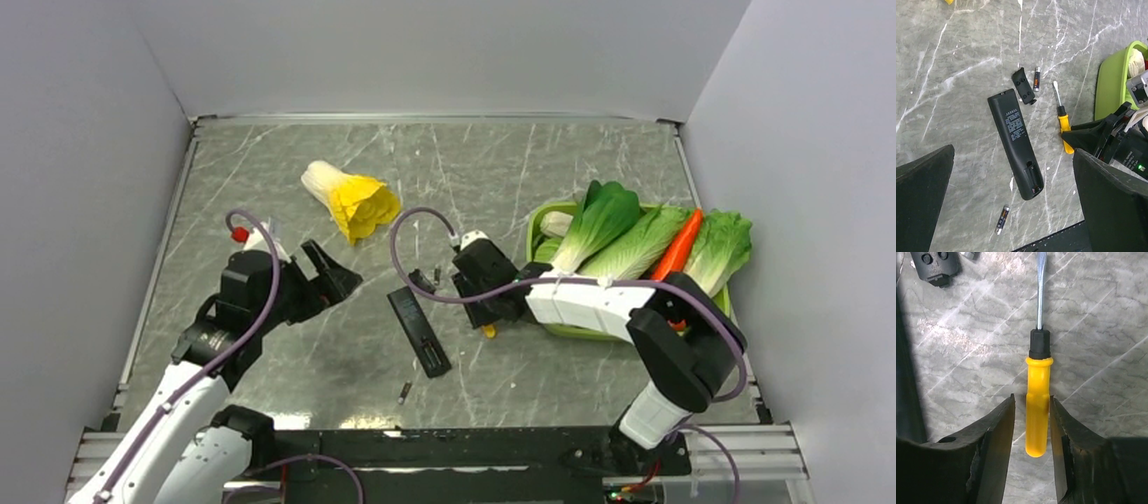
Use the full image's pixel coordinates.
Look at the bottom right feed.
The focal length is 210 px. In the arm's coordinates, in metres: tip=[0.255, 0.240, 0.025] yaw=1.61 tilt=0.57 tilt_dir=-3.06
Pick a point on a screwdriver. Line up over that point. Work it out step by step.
Screwdriver: at (1038, 409)
Spot straight below the gripper: (1031, 402)
Gap right in the picture ~ 0.005 m
Gap up in the picture ~ -0.004 m
Picture right, in the arm's axes = (cos(yaw), sin(yaw)) = (cos(1.61), sin(1.61)) = (-0.039, 0.999)
Picture up, in the arm's axes = (-sin(yaw), cos(yaw)) = (-0.999, -0.039)
Move = gap right * picture right + gap up * picture up = 0.005 * (-0.039, 0.999) + (-0.004) * (-0.999, -0.039) = (0.004, 0.005) m
Goal = tip + move = (0.255, 0.240) + (0.004, 0.005) = (0.259, 0.245) m
Distance to move = sqrt(0.004**2 + 0.005**2) = 0.006 m
Lined up before the move (within 0.02 m)? 0.006 < 0.02, so yes
